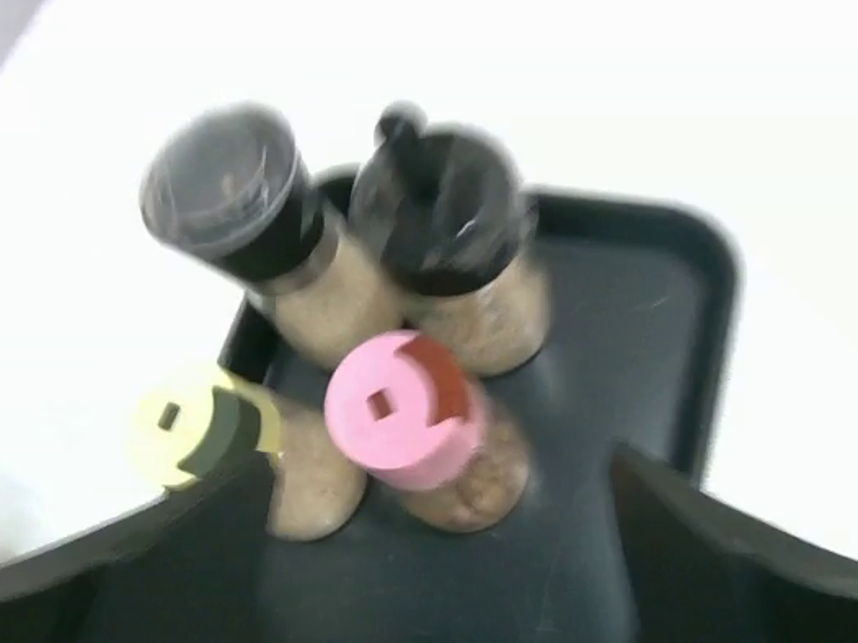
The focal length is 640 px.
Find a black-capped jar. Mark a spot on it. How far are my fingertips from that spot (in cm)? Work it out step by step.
Where the fingertips would meet: pixel (439, 463), depth ≈ 14.9 cm
Black-capped jar: pixel (446, 217), depth ≈ 22.3 cm
Ahead = object depth - fingertip depth = 22.3 - 14.9 = 7.4 cm
Right of the fingertips ≈ 0.0 cm
Down from the fingertips ≈ -7.5 cm
Distance = √(ahead² + right² + down²) = √(7.4² + 0.0² + (-7.5)²) = 10.5 cm
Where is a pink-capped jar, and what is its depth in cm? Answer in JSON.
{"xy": [405, 413], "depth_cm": 20.5}
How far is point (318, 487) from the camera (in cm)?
27.7
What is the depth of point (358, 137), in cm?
39.2
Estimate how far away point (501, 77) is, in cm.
38.3
